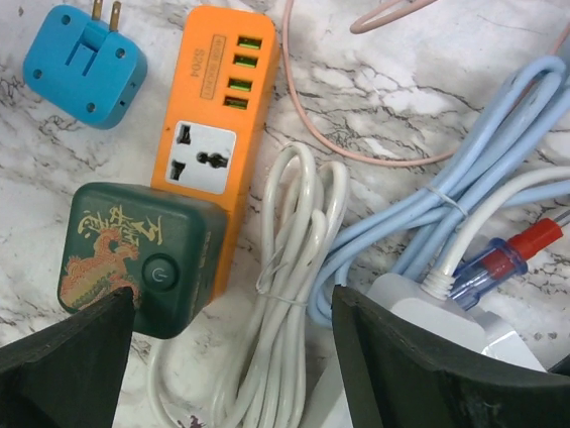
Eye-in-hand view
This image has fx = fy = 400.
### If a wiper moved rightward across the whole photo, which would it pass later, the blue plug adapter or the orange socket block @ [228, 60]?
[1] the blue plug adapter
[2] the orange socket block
[2] the orange socket block

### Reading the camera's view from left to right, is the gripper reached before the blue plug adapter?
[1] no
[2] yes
[1] no

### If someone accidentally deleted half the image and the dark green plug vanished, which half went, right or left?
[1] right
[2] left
[2] left

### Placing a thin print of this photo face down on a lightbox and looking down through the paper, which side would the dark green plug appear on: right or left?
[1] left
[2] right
[2] right

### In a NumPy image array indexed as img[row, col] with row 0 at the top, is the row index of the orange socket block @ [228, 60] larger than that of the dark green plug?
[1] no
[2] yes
[1] no

